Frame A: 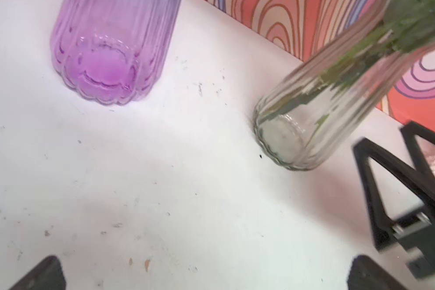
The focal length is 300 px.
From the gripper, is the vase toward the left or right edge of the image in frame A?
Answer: right
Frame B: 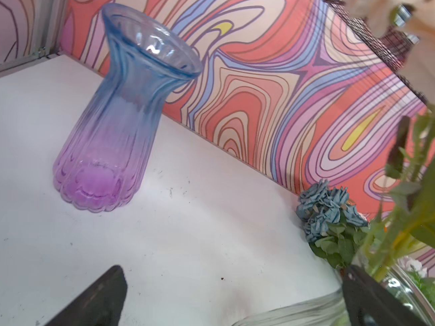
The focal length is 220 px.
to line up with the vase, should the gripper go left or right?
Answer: left
